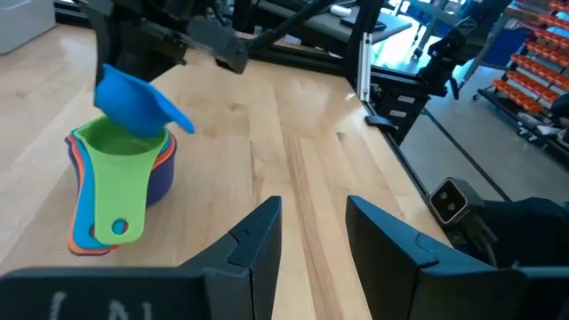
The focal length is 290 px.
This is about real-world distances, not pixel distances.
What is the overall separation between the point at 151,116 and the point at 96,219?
8.5 centimetres

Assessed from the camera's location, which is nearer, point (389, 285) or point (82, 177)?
point (389, 285)

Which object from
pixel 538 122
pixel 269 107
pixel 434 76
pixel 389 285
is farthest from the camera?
pixel 538 122

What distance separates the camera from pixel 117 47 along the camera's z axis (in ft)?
0.766

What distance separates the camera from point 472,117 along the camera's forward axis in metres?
3.178

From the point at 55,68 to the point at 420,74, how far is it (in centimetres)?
78.7

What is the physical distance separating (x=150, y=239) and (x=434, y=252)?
0.807ft

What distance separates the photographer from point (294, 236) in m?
0.291

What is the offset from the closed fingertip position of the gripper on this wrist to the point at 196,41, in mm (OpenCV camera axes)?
(-78, -110, 104)

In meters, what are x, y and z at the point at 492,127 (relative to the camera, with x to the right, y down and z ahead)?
(2.247, -0.383, 3.108)

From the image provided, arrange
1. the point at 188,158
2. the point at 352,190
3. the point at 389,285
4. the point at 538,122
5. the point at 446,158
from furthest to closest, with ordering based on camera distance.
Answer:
the point at 538,122
the point at 446,158
the point at 352,190
the point at 188,158
the point at 389,285

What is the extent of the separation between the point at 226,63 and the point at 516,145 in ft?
11.666

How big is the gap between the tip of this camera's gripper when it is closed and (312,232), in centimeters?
19.8

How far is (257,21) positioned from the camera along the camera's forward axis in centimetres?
81.3

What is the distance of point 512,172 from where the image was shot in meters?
2.411

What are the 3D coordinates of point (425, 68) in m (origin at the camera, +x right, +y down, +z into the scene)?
(0.366, -0.248, 0.757)

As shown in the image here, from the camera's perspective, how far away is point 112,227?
7.57 inches

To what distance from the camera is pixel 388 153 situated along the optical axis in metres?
0.463

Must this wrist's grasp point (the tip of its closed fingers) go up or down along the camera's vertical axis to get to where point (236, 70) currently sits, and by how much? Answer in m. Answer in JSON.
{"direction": "up", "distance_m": 0.097}

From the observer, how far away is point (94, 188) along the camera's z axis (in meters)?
0.203

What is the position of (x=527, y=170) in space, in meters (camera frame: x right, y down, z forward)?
(2.122, 0.067, 2.509)

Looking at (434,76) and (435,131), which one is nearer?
(434,76)

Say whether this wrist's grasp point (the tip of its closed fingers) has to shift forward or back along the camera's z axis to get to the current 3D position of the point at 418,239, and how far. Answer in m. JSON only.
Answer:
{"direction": "back", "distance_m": 0.039}

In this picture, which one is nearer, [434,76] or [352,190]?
[352,190]

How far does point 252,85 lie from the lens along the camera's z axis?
1.741ft

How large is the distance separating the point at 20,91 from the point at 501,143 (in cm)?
349.0

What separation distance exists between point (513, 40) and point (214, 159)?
14.585ft
